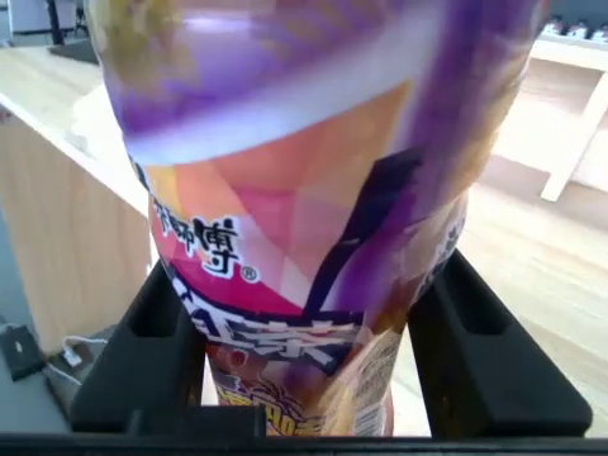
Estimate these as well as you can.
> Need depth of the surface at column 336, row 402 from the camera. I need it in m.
0.094
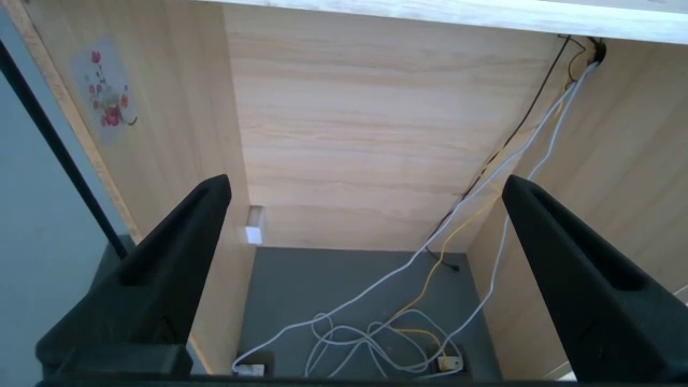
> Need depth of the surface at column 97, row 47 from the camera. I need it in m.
0.273
